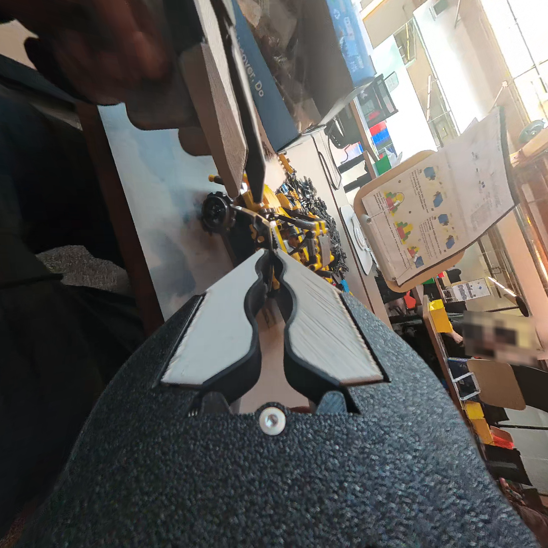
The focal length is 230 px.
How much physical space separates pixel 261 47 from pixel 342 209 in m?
0.438

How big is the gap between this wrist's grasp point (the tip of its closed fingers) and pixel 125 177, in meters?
0.136

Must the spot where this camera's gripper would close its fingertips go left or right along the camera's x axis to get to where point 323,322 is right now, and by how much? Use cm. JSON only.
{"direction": "right", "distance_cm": 1.8}

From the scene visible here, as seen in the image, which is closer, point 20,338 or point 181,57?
point 181,57

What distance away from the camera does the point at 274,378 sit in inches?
9.98

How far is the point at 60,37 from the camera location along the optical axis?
0.416 ft

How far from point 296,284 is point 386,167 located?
2196 mm

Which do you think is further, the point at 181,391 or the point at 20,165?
the point at 20,165

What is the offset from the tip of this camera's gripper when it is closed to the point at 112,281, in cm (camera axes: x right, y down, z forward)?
(-54.7, 3.9, 62.9)

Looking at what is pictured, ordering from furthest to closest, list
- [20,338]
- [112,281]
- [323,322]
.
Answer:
[112,281] → [20,338] → [323,322]

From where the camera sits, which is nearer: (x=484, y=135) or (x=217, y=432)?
(x=217, y=432)

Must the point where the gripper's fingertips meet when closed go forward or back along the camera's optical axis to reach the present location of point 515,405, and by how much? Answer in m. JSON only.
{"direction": "forward", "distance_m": 1.365}

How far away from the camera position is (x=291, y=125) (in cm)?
38.9

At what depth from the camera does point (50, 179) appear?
0.256m

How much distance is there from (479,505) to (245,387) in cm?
5.6

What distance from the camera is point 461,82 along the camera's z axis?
479.2 centimetres

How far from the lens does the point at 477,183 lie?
617 mm

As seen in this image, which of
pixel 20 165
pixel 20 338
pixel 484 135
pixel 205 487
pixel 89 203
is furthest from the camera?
pixel 484 135

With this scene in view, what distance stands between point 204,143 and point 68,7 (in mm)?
86

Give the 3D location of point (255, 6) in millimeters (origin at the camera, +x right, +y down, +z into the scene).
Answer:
(-28, -406, 349)

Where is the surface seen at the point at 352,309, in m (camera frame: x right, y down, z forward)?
(0.031, 0.014, 0.089)

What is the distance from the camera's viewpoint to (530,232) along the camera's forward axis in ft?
16.225

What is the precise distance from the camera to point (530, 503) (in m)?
3.497

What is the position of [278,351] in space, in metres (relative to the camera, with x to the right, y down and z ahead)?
(0.005, 0.092, 0.271)

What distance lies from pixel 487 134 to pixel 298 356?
84.9cm

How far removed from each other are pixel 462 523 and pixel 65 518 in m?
0.068

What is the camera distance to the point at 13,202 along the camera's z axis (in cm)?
21.7
